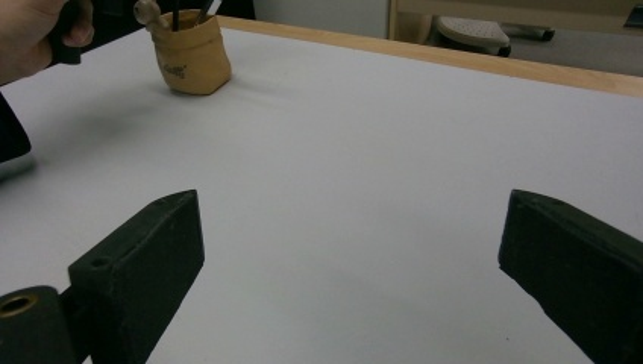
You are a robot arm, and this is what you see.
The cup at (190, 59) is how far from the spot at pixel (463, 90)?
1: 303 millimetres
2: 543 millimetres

1

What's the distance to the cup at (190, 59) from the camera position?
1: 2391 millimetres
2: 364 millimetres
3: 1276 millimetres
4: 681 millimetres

2

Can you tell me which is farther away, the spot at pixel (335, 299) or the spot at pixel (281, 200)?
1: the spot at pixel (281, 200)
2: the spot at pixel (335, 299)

1

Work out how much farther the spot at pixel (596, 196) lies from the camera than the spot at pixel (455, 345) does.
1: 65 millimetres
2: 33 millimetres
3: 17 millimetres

1

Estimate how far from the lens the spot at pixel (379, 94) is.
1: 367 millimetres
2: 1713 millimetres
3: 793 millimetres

1

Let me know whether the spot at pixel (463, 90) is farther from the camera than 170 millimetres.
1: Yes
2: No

1

